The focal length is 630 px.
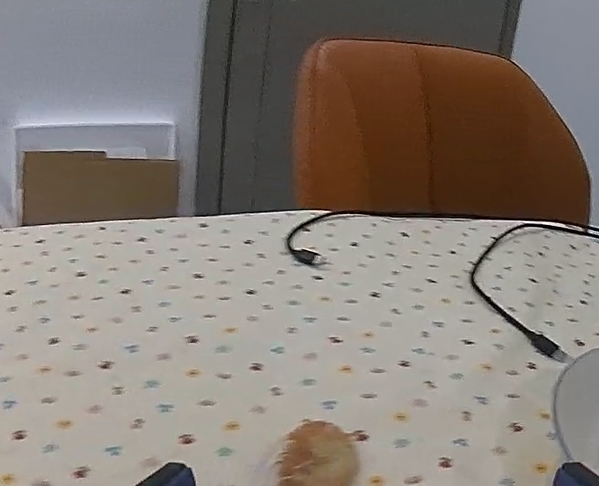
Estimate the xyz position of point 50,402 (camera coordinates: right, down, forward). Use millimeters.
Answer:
(-138, 83, 314)

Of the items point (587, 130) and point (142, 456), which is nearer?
point (142, 456)

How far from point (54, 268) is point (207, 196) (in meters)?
1.336

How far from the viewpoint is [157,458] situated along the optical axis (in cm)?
28.4

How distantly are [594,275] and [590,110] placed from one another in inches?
40.69

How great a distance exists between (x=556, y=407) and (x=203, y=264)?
0.940ft

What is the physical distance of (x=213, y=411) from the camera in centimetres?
32.3

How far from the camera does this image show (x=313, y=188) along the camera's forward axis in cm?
61.3

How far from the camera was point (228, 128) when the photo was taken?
172.1 centimetres

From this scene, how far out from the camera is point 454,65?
2.599 feet

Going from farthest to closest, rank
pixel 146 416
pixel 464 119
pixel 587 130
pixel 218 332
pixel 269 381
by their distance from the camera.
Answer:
1. pixel 587 130
2. pixel 464 119
3. pixel 218 332
4. pixel 269 381
5. pixel 146 416

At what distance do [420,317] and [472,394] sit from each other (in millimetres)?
91

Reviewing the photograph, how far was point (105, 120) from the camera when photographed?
5.453 feet

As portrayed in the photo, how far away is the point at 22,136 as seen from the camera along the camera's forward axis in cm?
159.9

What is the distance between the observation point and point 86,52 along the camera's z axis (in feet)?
5.171

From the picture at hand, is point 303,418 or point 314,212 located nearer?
point 303,418

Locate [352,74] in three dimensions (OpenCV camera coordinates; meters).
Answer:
(0.055, -0.189, 0.681)

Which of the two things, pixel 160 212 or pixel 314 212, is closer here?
pixel 314 212

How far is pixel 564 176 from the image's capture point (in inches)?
31.67

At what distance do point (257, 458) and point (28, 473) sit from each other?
0.114 meters

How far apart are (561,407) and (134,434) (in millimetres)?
216

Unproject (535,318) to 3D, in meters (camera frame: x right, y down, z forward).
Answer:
(0.175, 0.054, 0.437)

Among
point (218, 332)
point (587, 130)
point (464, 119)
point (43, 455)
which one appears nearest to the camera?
point (43, 455)
